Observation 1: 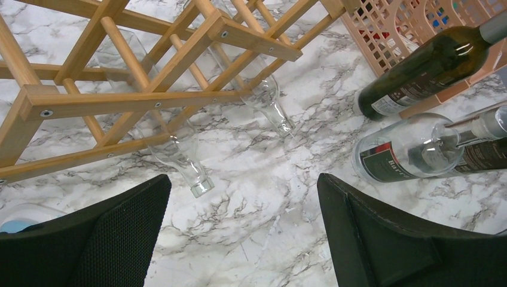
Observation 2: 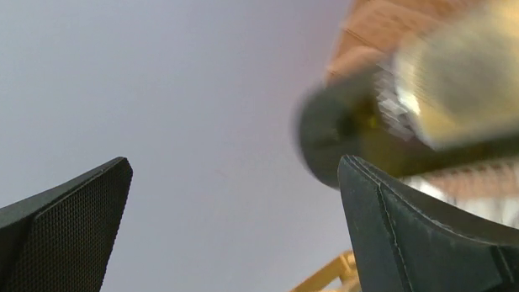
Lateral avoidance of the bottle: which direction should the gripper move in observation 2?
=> left
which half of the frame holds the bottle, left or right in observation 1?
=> right
